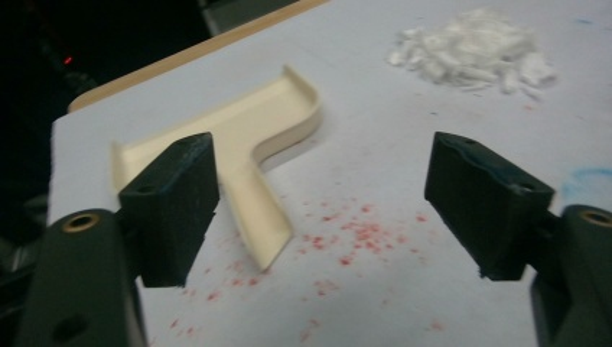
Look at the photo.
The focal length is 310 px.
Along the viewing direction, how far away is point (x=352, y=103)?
About 27.7 cm.
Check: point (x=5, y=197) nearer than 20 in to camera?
No
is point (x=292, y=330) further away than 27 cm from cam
No
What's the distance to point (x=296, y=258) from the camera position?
I'd estimate 18.1 cm.
